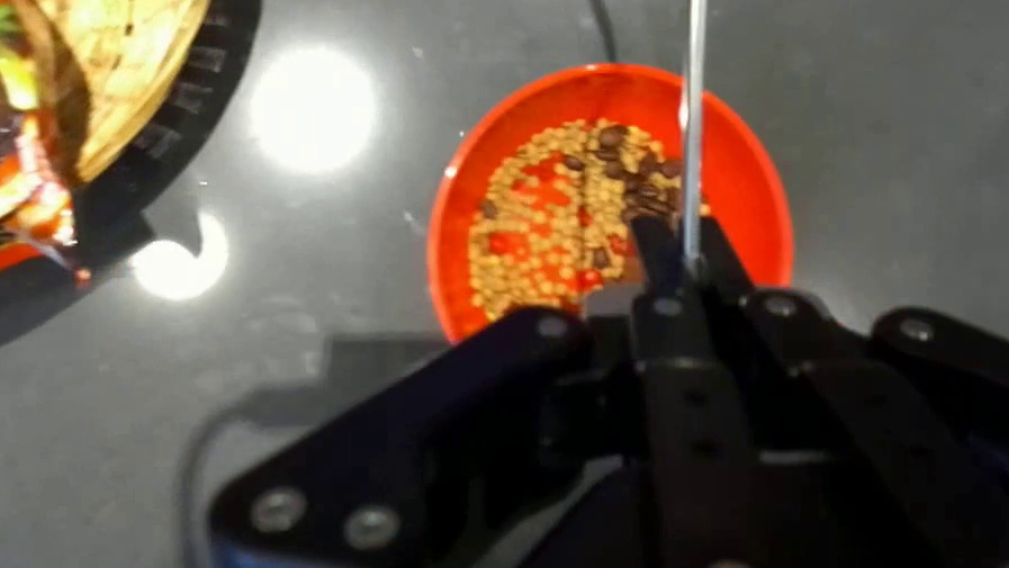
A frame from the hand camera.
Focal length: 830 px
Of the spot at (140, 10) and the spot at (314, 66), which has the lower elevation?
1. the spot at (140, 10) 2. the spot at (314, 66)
2
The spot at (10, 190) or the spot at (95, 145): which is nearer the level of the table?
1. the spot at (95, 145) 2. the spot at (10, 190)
1
